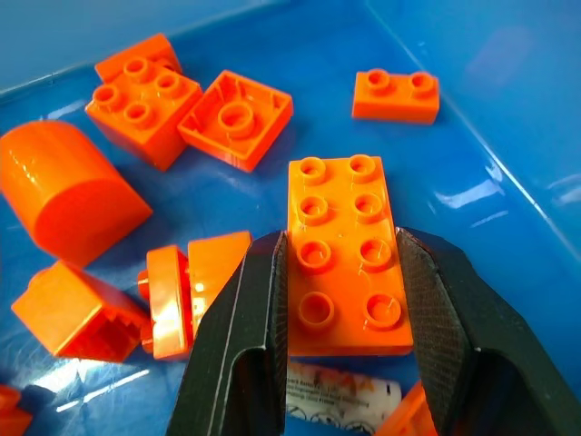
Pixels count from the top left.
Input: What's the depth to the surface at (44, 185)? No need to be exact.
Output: 10 cm
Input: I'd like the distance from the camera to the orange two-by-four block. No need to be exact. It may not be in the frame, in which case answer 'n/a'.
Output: 10 cm
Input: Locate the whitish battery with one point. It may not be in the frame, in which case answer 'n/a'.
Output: (341, 394)
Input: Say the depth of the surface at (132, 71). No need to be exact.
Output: 13 cm
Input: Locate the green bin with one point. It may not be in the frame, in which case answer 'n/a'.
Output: n/a
